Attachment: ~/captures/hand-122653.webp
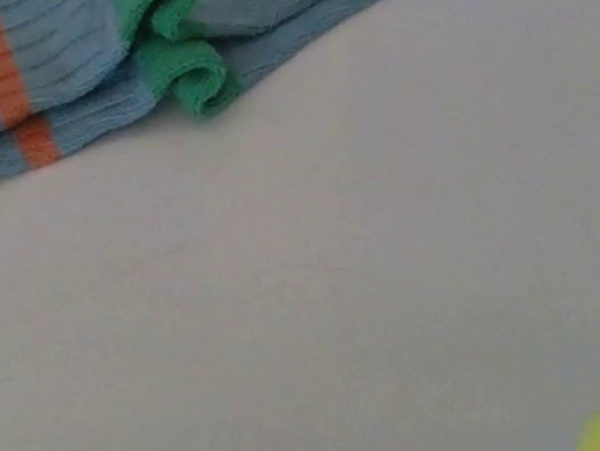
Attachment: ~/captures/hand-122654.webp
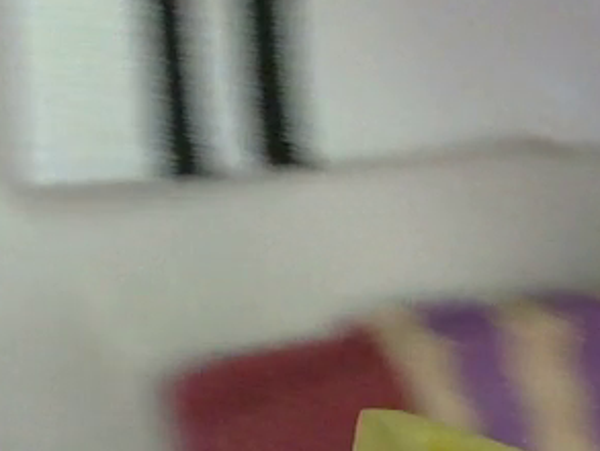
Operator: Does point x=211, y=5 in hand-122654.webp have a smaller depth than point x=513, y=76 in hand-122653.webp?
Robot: yes
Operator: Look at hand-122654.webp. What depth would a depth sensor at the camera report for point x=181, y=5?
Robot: 15.4 centimetres
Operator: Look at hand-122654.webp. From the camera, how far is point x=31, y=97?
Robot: 15.2 centimetres
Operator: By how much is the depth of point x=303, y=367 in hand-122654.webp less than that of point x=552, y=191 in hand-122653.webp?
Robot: 5.2 centimetres
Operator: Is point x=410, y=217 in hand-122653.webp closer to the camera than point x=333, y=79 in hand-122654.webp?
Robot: no
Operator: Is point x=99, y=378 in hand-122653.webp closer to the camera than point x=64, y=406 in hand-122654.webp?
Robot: no
